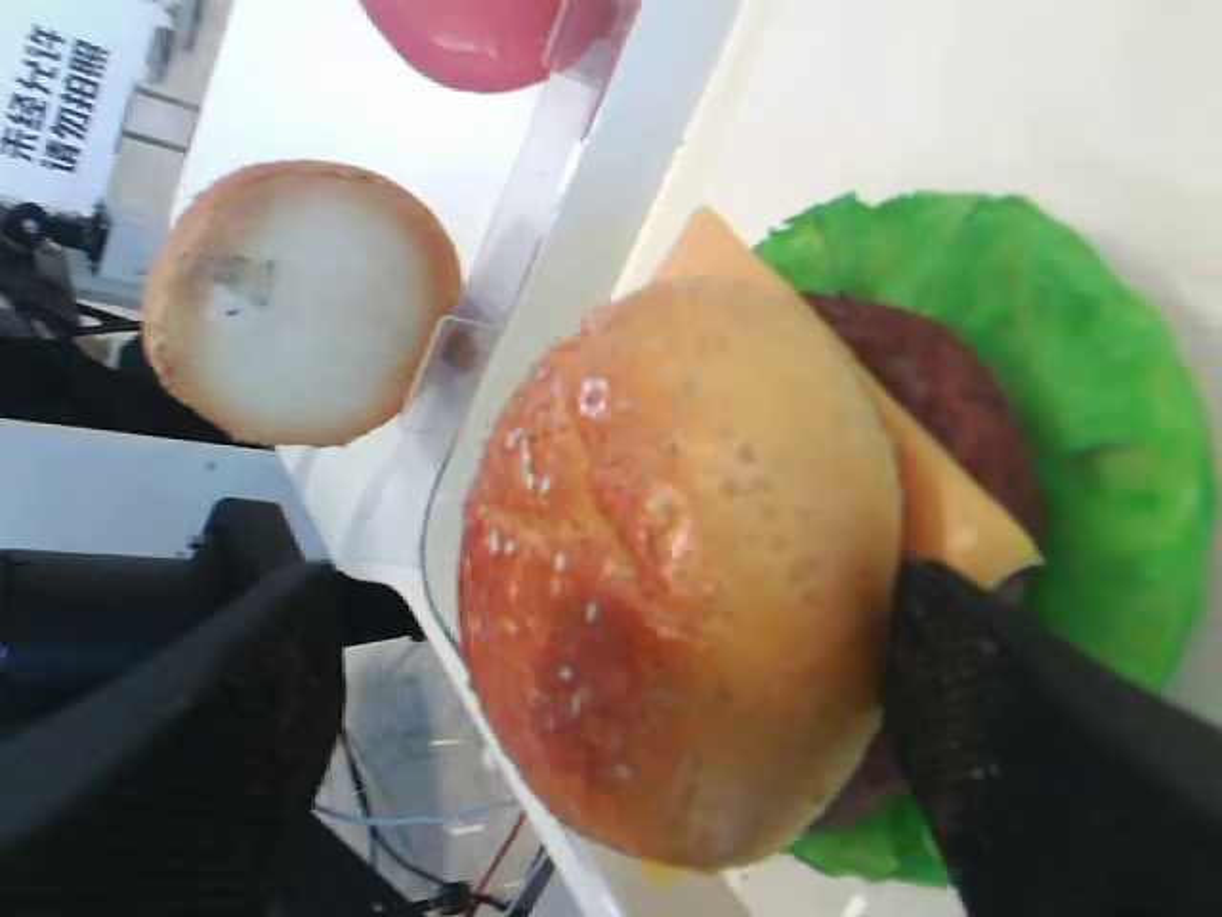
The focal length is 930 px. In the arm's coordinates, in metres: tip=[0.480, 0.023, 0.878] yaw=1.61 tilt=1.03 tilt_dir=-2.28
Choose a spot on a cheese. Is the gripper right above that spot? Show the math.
Cheese: at (957, 526)
Where the gripper would land: (631, 621)
Gap right in the image: about 0.029 m
Gap up in the image: about 0.013 m
Image right, in the arm's axes = (cos(yaw), sin(yaw)) = (cos(1.61), sin(1.61)) = (-0.039, 0.999)
Image up, in the arm's axes = (-sin(yaw), cos(yaw)) = (-0.999, -0.039)
Move = gap right * image right + gap up * image up = 0.029 * (-0.039, 0.999) + 0.013 * (-0.999, -0.039) = (-0.014, 0.028) m
New position = tip + move = (0.480, 0.023) + (-0.014, 0.028) = (0.466, 0.051) m
Length of the move = sqrt((-0.014)^2 + 0.028^2) = 0.031 m
Lined up (within 0.02 m)? 0.031 >= 0.02, so no
